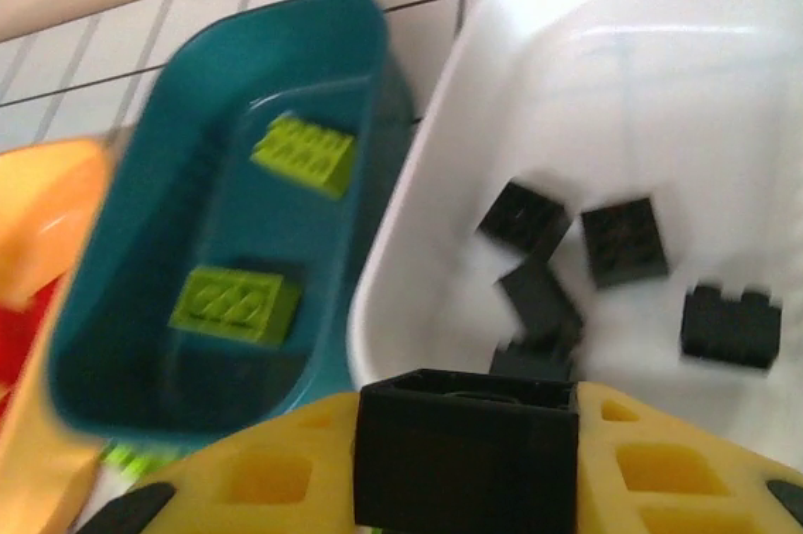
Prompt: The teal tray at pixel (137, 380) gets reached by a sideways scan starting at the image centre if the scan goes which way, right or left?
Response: left

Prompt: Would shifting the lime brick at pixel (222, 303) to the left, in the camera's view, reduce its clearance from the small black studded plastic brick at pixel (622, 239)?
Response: no

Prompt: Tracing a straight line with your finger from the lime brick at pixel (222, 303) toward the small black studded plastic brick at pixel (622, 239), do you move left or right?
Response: right

